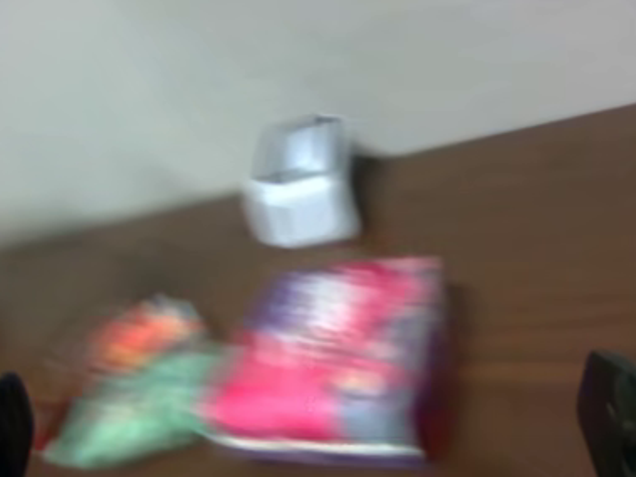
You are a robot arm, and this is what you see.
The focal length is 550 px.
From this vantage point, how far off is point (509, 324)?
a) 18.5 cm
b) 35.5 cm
b)
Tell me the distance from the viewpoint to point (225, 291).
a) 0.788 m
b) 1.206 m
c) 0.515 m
c)
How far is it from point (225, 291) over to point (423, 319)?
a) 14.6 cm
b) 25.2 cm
b)
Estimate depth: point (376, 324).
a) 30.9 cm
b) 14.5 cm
a)
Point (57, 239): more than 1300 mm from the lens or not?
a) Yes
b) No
b)
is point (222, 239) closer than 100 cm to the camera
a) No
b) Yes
b)
